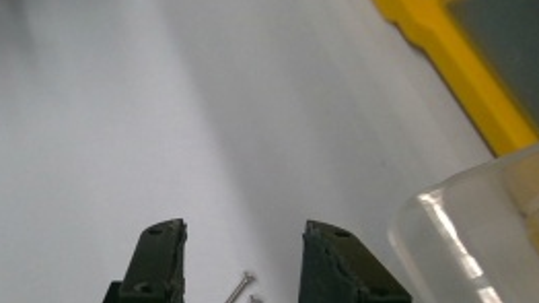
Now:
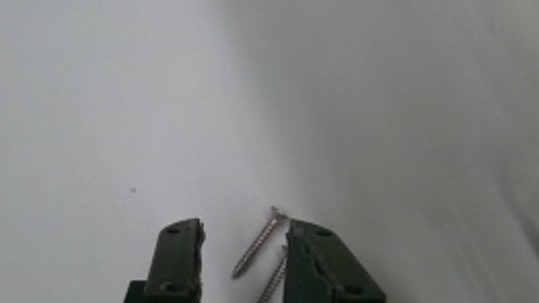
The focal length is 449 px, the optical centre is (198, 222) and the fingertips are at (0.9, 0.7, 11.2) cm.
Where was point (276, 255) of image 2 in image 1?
[246, 301]
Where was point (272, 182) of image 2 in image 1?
[244, 254]
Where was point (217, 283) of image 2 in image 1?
out of view
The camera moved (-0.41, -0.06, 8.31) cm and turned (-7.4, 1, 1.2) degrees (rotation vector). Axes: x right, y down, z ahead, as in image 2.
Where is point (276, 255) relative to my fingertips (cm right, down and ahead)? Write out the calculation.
Same point in image 1: (246, 301)
Lens distortion: small
Corrected for the turn = (246, 301) rotated by (7.4, -1, -1.2) degrees = (238, 241)
Parallax in x = 238 − 276 = -38 px
Pixels from centre = 238 − 198 = 40 px
Depth = (focal length × move right − pixels from centre × move ahead) ÷ parallax = (449 × (-0.41) − 40 × 8.31) ÷ (-38) = (-184.09 − 332.4) ÷ (-38) = -516.49 ÷ (-38) = 13.6 cm
Right of the camera = (x − centre x) × depth ÷ focal length = (276 − 198) × 13.6 ÷ 449 = 2.4 cm
Down from the camera = (y − centre y) × depth ÷ focal length = (255 − 222) × 13.6 ÷ 449 = 1.0 cm
From the fingertips = (right, down, depth) − fingertips = (2.4, 1.0, 13.6) − (0.9, 0.7, 11.2) = (1.5, 0.3, 2.4) cm
Between the fingers? no
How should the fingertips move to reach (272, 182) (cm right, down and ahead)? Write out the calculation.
Same point in image 1: (244, 254)
Lens distortion: small
Corrected for the turn = (244, 254) rotated by (7.4, -1, -1.2) degrees = (236, 195)
Parallax in x = 236 − 272 = -36 px
Pixels from centre = 236 − 198 = 38 px
Depth = (focal length × move right − pixels from centre × move ahead) ÷ parallax = (449 × (-0.41) − 38 × 8.31) ÷ (-36) = (-184.09 − 315.78) ÷ (-36) = -499.87 ÷ (-36) = 13.9 cm
Right of the camera = (x − centre x) × depth ÷ focal length = (272 − 198) × 13.9 ÷ 449 = 2.3 cm
Down from the camera = (y − centre y) × depth ÷ focal length = (182 − 222) × 13.9 ÷ 449 = -1.2 cm
From the fingertips = (right, down, depth) − fingertips = (2.3, -1.2, 13.9) − (0.9, 0.7, 11.2) = (1.4, -1.9, 2.7) cm
Between the fingers? no
